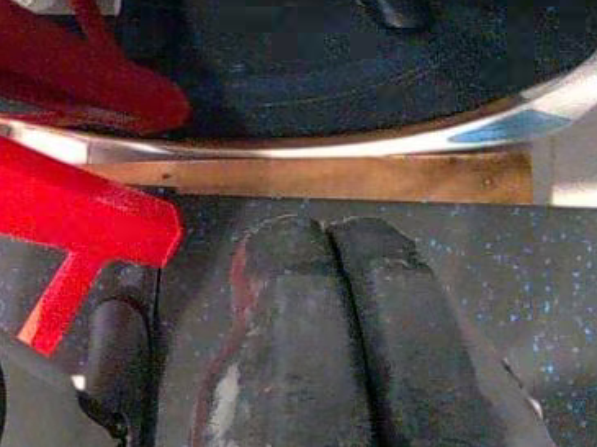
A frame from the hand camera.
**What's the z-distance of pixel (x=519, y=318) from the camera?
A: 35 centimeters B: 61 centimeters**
B

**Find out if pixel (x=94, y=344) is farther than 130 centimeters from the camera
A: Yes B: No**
B

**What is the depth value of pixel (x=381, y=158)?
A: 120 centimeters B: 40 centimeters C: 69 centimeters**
C

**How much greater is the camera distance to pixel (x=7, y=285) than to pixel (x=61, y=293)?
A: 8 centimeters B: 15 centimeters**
B

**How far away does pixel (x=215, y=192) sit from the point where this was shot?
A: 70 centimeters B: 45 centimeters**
A

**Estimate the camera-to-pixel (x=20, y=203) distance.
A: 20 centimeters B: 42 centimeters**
B

